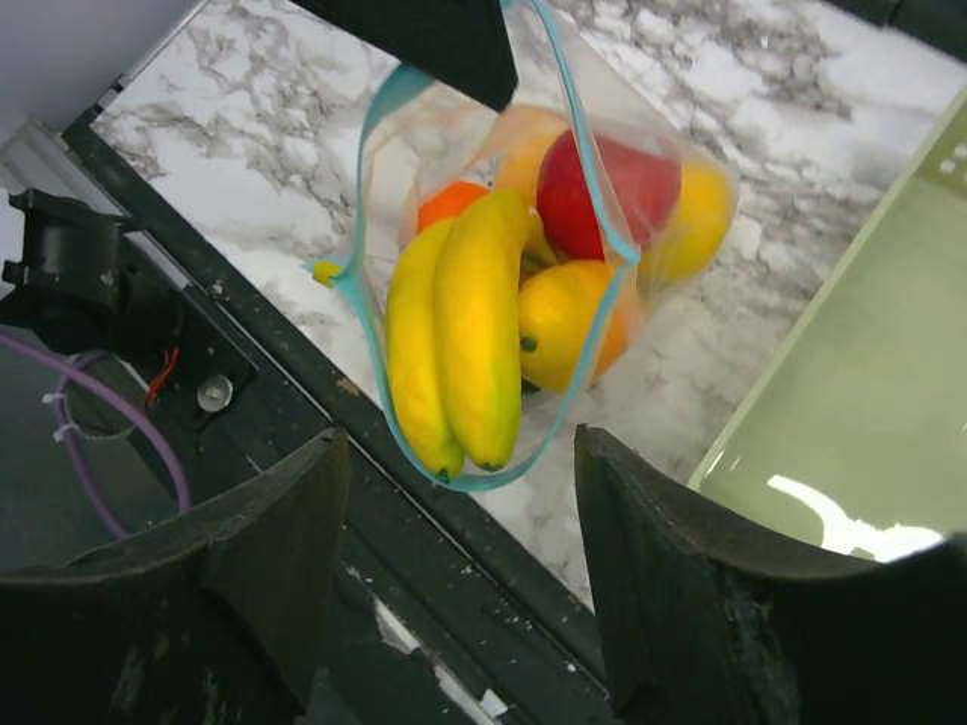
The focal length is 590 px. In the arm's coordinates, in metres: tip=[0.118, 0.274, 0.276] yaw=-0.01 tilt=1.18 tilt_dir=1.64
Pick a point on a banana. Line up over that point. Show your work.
Banana: pixel (411, 340)
Spot straight below the gripper: (558, 510)
Gap right in the picture ~ -0.043 m
Gap up in the picture ~ 0.061 m
Picture right, in the arm's axes = (cos(yaw), sin(yaw)) = (cos(-0.01), sin(-0.01)) = (1.000, -0.010)
Picture up, in the arm's axes = (-sin(yaw), cos(yaw)) = (0.010, 1.000)
Move = gap right * picture right + gap up * picture up = -0.043 * (1.000, -0.010) + 0.061 * (0.010, 1.000) = (-0.042, 0.061) m
Target = tip + move = (0.118, 0.274) + (-0.042, 0.061) = (0.076, 0.335) m
Distance to move = sqrt((-0.042)**2 + 0.061**2) = 0.074 m
Lined up already (within 0.02 m)? 0.074 >= 0.02, so no
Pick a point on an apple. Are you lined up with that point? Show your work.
Apple: pixel (645, 180)
Spot straight below the gripper: (558, 510)
Gap right in the picture ~ 0.064 m
Gap up in the picture ~ 0.144 m
Picture right, in the arm's axes = (cos(yaw), sin(yaw)) = (cos(-0.01), sin(-0.01)) = (1.000, -0.010)
Picture up, in the arm's axes = (-sin(yaw), cos(yaw)) = (0.010, 1.000)
Move = gap right * picture right + gap up * picture up = 0.064 * (1.000, -0.010) + 0.144 * (0.010, 1.000) = (0.065, 0.143) m
Target = tip + move = (0.118, 0.274) + (0.065, 0.143) = (0.183, 0.417) m
Distance to move = sqrt(0.065**2 + 0.143**2) = 0.157 m
Lined up (within 0.02 m)? 0.157 >= 0.02, so no
